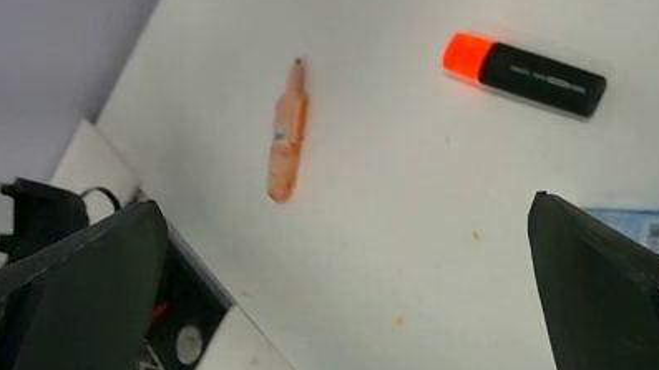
The along-axis distance from the fingertips to the orange-capped black highlighter near (507, 68) works out to 18.8 cm.
In this image, the orange-capped black highlighter near (507, 68) sits on the gripper's right.
The straight-line distance between the gripper tips and the orange highlighter near (289, 118) is 35.6 cm.
